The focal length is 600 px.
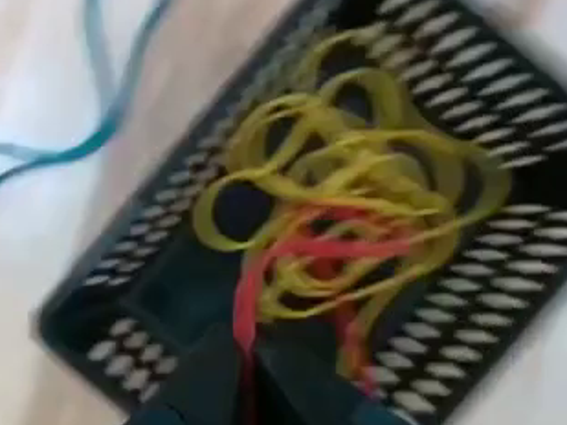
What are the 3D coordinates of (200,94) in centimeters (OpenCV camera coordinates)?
(-3.1, -4.4, 22.2)

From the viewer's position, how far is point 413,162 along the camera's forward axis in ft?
0.740

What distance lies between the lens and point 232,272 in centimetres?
21.9

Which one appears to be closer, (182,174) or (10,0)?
(182,174)

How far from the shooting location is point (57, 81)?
0.705ft

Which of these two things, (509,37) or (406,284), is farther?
(406,284)

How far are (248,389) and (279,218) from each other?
0.133m

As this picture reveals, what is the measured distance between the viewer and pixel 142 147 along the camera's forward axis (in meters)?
0.219

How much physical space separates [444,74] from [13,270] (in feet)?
0.546

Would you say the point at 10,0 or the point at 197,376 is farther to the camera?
the point at 10,0

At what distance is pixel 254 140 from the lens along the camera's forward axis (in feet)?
0.704

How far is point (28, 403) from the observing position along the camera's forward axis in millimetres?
212

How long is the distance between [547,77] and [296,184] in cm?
8.3

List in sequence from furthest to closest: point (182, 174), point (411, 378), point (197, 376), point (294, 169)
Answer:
point (294, 169)
point (411, 378)
point (182, 174)
point (197, 376)

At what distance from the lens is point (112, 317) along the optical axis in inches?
7.79

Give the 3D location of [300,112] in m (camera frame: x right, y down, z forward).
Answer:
(0.005, -0.035, 0.217)

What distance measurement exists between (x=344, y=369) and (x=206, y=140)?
0.337 feet

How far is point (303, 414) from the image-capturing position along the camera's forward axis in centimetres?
7.1

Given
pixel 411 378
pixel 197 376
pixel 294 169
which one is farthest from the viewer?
pixel 294 169

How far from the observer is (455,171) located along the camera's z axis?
0.745ft

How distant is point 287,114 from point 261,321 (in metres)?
0.075

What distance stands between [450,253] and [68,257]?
0.461ft

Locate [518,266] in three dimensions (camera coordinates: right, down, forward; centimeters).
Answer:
(7.3, 1.8, 20.0)
